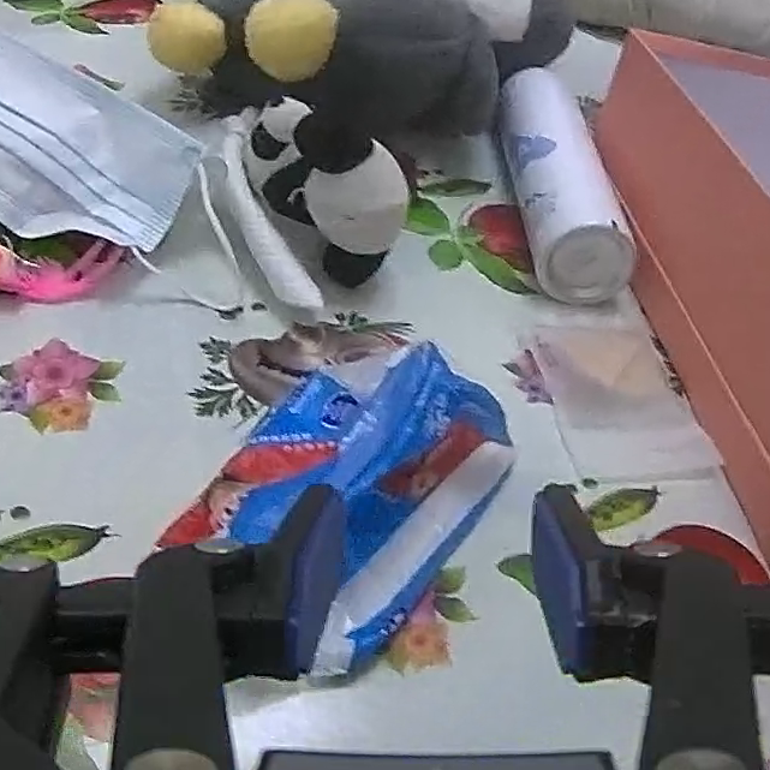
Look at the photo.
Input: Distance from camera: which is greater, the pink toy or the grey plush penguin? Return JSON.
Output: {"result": "grey plush penguin"}
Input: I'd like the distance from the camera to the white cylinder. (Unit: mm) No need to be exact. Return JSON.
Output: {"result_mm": 531}
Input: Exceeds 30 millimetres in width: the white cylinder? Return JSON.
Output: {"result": true}
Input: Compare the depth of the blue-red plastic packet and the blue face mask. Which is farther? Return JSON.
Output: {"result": "blue face mask"}
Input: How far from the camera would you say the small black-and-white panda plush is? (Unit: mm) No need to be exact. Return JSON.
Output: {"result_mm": 443}
